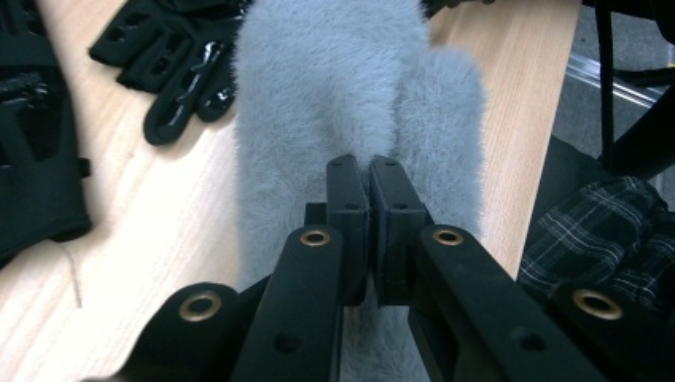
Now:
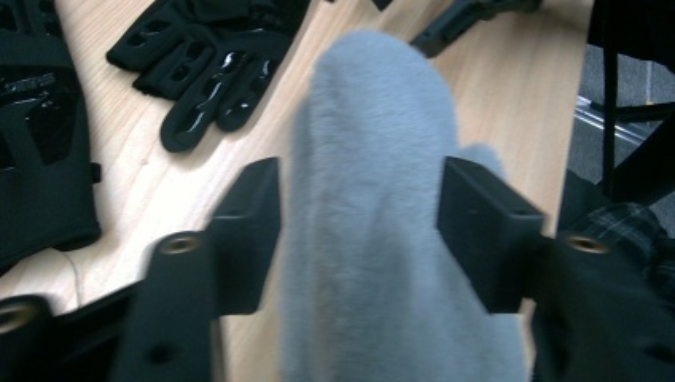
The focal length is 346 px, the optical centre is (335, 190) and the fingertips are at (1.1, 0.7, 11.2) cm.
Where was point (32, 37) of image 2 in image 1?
[16, 36]
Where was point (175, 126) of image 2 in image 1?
[157, 120]
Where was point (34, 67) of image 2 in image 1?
[19, 67]
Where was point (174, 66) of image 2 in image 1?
[154, 59]
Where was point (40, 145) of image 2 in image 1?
[32, 143]
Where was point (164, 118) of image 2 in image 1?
[147, 112]
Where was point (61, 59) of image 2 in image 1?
[45, 58]
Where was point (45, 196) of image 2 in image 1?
[38, 192]
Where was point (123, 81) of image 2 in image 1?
[107, 77]
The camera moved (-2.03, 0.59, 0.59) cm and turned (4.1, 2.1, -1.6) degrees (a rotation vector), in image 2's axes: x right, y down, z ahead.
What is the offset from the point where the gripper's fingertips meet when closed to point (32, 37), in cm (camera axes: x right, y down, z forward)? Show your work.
In image 1: (16, 36)
Lens distortion: small
Corrected for the turn = (16, 36) rotated by (-4.1, -2.1, 1.6) degrees = (6, 51)
Disparity in x = 6 - 32 = -26 px
Pixels from centre = 6 - 335 = -329 px
Depth = (focal length * move right - pixels from centre * move ahead) / disparity = (346 * (-2.03) - (-329) * 0.59) / (-26) = (-702.38 - (-194.11)) / (-26) = -508.27 / (-26) = 19.5 cm
Right of the camera: about -17.3 cm
Down from the camera: about -8.7 cm
From the fingertips = (right, down, depth) - fingertips = (-17.3, -8.7, 19.5) - (1.1, 0.7, 11.2) = (-18.4, -9.4, 8.3) cm
Would the fingertips close on that exact spot? no
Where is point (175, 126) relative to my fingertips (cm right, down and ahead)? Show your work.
In image 1: (157, 120)
Lens distortion: small
Corrected for the turn = (157, 120) rotated by (-4.1, -2.1, 1.6) degrees = (145, 139)
Disparity in x = 145 - 175 = -30 px
Pixels from centre = 145 - 335 = -190 px
Depth = (focal length * move right - pixels from centre * move ahead) / disparity = (346 * (-2.03) - (-190) * 0.59) / (-30) = (-702.38 - (-112.1)) / (-30) = -590.28 / (-30) = 19.7 cm
Right of the camera = (x - centre x) * depth / focal length = (175 - 335) * 19.7 / 346 = -9.1 cm
Down from the camera = (y - centre y) * depth / focal length = (126 - 190) * 19.7 / 346 = -3.6 cm
From the fingertips = (right, down, depth) - fingertips = (-9.1, -3.6, 19.7) - (1.1, 0.7, 11.2) = (-10.2, -4.3, 8.5) cm
Would the fingertips close on that exact spot? no
